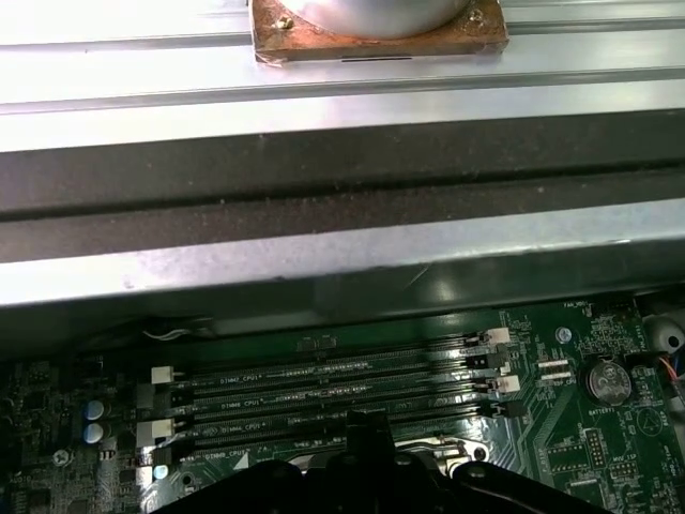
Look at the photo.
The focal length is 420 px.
[request] what depth is the spot at pixel [267, 396] at
Give it in inches.
[reply] 7.3 inches
[request] Work out how far the spot at pixel [414, 361] is from the camera's viewpoint. Give it in inches.
[reply] 7.6 inches
[request] What's the depth of the spot at pixel [122, 36] in this frame? Give it in inches.
[reply] 10.0 inches
[request] How far is the spot at pixel [290, 119] from me, looking through this camera? Give it in inches.
[reply] 9.8 inches
[request] how much behind the spot at pixel [125, 328] is the spot at pixel [233, 374]
Give it in inches.
[reply] 1.2 inches
[request] What's the camera's distance to the spot at pixel [186, 259]? Give it in inches.
[reply] 2.0 inches
